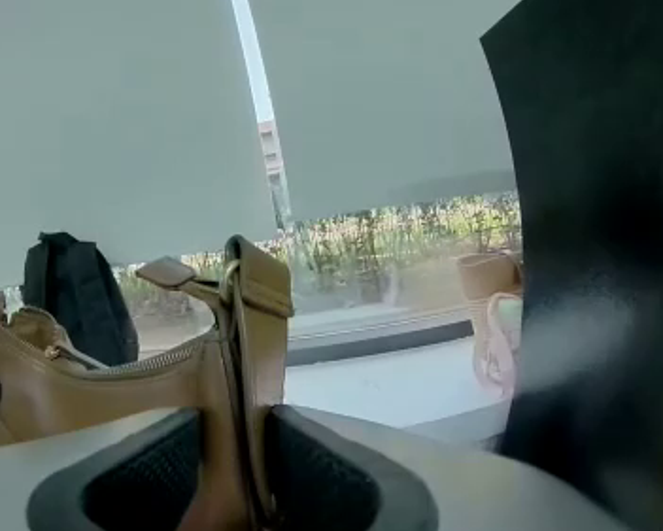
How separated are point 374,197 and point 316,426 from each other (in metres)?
0.626

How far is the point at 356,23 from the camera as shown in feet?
1.971

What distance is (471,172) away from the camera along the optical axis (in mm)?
703

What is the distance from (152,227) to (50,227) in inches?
13.13

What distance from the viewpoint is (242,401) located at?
3.70 inches

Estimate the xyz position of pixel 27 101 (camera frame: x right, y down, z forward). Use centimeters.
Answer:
(-85.6, -51.6, 45.0)

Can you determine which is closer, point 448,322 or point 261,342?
point 261,342

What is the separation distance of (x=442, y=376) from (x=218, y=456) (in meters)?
0.691

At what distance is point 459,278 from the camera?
2.293 ft

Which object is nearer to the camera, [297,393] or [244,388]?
[244,388]

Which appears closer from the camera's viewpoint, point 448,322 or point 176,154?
point 176,154

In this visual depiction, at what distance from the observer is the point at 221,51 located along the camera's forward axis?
57.6cm

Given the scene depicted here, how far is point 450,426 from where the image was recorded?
1.772 feet

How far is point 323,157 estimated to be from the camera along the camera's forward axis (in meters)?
0.633

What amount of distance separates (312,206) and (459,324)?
1.846ft

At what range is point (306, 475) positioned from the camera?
80 mm

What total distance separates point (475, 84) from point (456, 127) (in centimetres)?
14.6

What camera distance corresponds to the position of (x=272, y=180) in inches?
26.04

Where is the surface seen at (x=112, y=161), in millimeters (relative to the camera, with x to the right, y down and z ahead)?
(-546, -278, 557)

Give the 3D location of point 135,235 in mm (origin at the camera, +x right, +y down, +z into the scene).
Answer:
(-494, -80, 604)

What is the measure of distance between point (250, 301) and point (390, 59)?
75.7 centimetres
